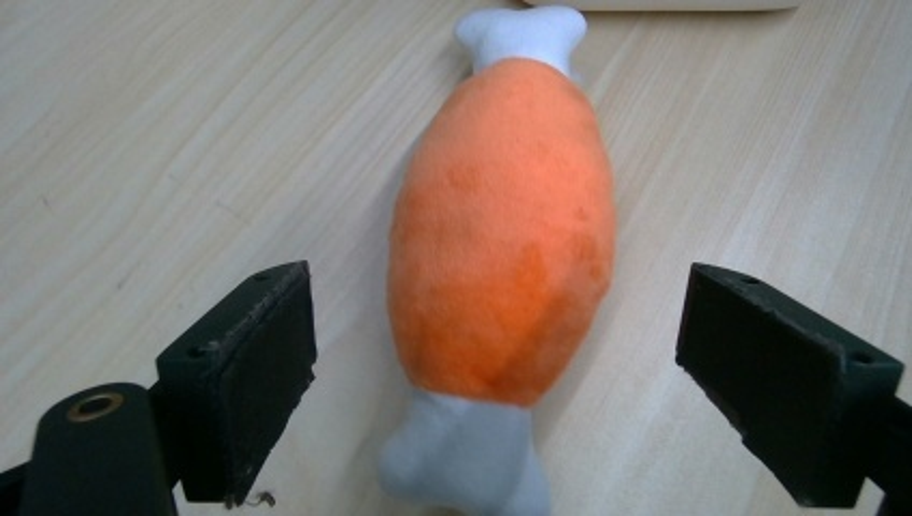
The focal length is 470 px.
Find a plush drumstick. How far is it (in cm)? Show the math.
Pixel: (502, 235)
Opposite edges: (389, 254), (612, 265)
Size in pixels = √((612 - 389)² + (265 - 254)²) = 223 px
Actual size ≈ 7.2 cm
Distance = focal length × actual size / size in pixels = 470 × 7.2 / 223 = 15.2 cm
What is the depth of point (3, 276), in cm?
18.5
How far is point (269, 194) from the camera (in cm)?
19.7
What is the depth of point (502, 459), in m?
0.135
